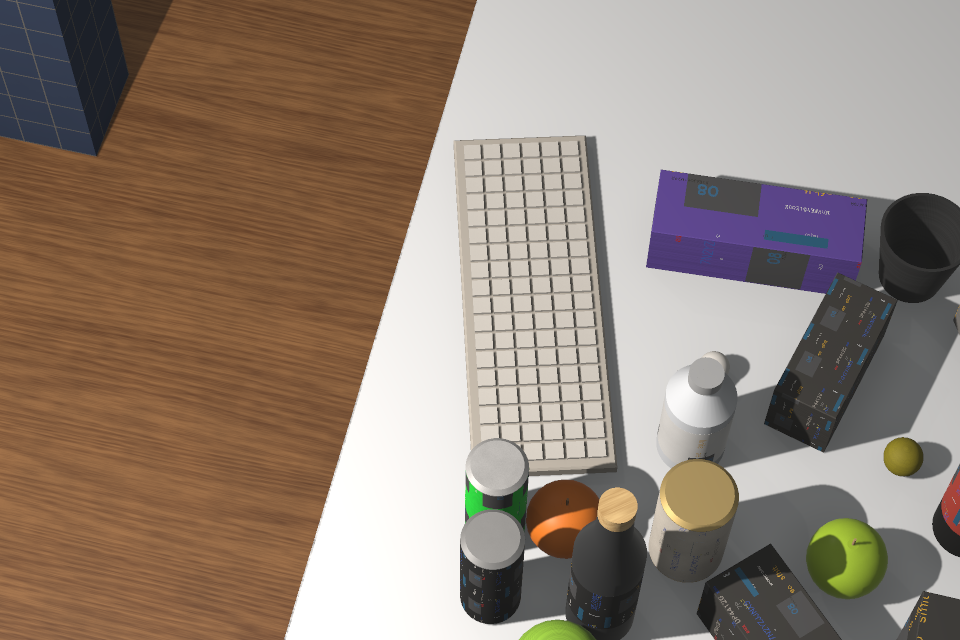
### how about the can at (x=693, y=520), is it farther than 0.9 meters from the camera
yes

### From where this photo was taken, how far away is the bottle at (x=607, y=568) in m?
1.62

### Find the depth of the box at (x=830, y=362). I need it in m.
1.81

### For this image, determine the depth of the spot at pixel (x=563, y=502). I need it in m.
1.75

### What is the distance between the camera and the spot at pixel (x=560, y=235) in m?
1.94

